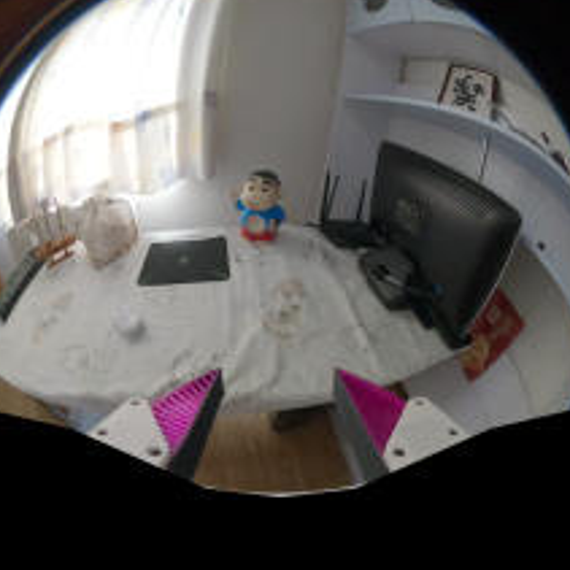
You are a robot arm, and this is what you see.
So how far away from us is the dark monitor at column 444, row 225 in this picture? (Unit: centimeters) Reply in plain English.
Judging by eye, the dark monitor at column 444, row 225 is 41.4 centimeters from the camera.
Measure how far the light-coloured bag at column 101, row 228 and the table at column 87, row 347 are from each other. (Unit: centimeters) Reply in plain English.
As the crow flies, the light-coloured bag at column 101, row 228 to the table at column 87, row 347 is 34.3 centimeters.
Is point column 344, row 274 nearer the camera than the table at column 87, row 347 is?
No
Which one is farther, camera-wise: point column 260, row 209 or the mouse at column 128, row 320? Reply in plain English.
When point column 260, row 209 and the mouse at column 128, row 320 are compared by camera distance, the farther is point column 260, row 209.
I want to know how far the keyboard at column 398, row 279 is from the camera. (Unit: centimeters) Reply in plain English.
The distance from the camera to the keyboard at column 398, row 279 is 56.6 centimeters.
